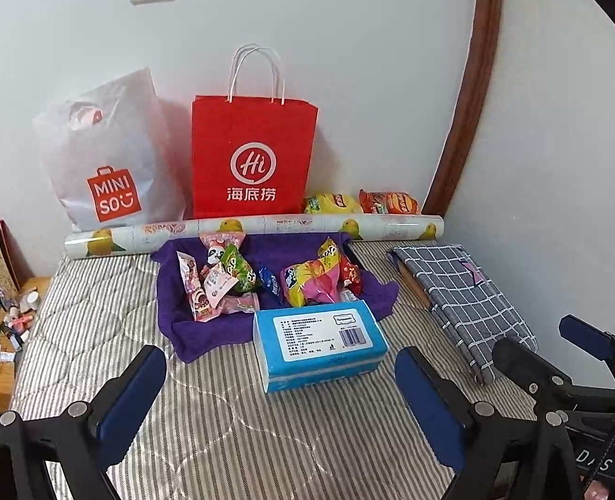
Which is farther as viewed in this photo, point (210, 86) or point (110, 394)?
point (210, 86)

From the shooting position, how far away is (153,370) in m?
0.090

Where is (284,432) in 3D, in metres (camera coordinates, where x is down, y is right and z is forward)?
(0.205, -0.022, 0.276)

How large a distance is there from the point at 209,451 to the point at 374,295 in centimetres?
33.5

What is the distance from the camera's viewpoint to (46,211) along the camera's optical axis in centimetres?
47.9

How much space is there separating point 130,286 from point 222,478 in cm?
33.8

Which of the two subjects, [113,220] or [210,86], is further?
[210,86]

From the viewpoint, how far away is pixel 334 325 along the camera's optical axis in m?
0.349

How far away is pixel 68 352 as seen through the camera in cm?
27.7

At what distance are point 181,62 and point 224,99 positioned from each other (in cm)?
13.6

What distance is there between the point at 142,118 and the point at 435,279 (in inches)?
23.43

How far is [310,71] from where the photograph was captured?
527mm

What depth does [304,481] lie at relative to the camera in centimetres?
23.0

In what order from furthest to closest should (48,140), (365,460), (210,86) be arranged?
(210,86) → (48,140) → (365,460)

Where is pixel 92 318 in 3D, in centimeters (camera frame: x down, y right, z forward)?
(10.1, -32.5, 33.6)

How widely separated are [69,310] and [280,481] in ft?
1.325

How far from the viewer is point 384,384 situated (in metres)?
0.350

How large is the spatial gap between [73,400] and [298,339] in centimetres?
30.3

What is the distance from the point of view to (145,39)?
14.53 inches

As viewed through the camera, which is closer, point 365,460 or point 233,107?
point 365,460

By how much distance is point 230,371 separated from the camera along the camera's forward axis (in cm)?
33.1

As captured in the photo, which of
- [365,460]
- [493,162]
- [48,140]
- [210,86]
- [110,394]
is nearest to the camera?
[110,394]

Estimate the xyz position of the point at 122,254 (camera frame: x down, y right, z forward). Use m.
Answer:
(0.003, -0.344, 0.455)
